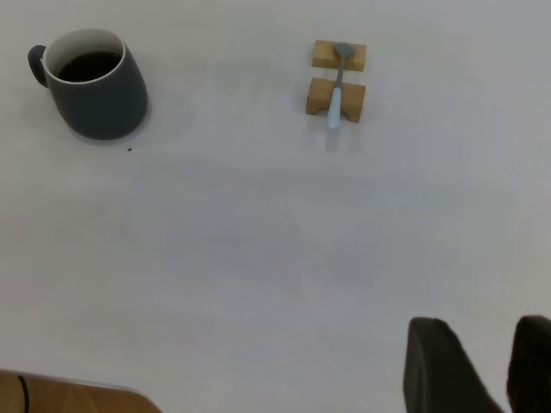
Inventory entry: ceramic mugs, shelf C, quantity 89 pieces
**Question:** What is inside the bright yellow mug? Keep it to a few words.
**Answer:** The mug is dark grey; it holds dark liquid.

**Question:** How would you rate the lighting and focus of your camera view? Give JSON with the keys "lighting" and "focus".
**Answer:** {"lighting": "soft and fairly even", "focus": "mostly clear"}

**Question:** how far between point [252, 119] and the blue spoon at [336, 89]
Answer in cm.
**Answer:** 9.8 cm.

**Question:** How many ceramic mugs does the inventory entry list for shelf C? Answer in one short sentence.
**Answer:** The entry lists 89 pieces.

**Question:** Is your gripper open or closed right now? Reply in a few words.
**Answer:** Open, with a gap showing.

**Question:** How much larger is the depth of point [281, 17] than that of point [216, 212], in cm?
**Answer:** 14.0 cm.

